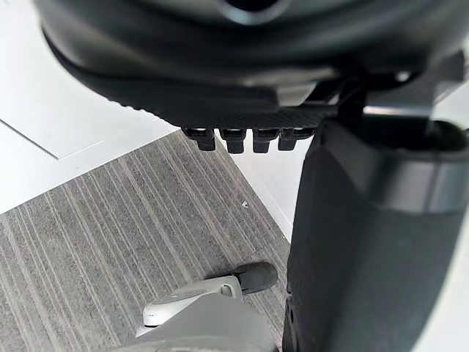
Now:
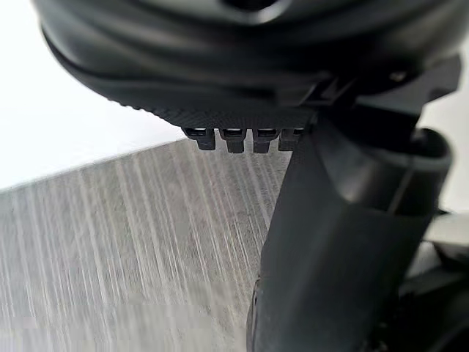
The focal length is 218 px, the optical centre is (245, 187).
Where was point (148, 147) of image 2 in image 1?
[20, 205]
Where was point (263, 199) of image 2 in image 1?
[161, 225]
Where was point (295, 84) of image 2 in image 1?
on the gripper
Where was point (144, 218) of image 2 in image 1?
[25, 287]
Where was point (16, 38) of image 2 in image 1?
out of view
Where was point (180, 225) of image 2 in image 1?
[69, 283]
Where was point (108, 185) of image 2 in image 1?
out of view
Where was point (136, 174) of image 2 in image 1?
[9, 239]
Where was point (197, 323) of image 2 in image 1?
out of view
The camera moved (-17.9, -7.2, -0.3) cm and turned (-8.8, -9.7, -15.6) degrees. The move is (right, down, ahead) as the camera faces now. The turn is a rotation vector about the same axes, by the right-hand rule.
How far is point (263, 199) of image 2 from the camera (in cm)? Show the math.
In image 1: (161, 225)
Lens distortion: small
Corrected for the turn = (161, 225) rotated by (8.8, 9.7, 15.6) degrees = (199, 173)
Parallax in x = 199 - 263 = -64 px
Pixels from centre = 199 - 245 = -46 px
Depth = (focal length * move right - pixels from centre * move ahead) / parallax = (218 * (-17.9) - (-46) * (-0.3)) / (-64) = (-3902.2 - 13.8) / (-64) = -3916 / (-64) = 61.2 cm
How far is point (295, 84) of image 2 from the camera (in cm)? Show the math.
In image 1: it moves with the camera, so can't triangulate
Depth by eye ~ 4.6 cm
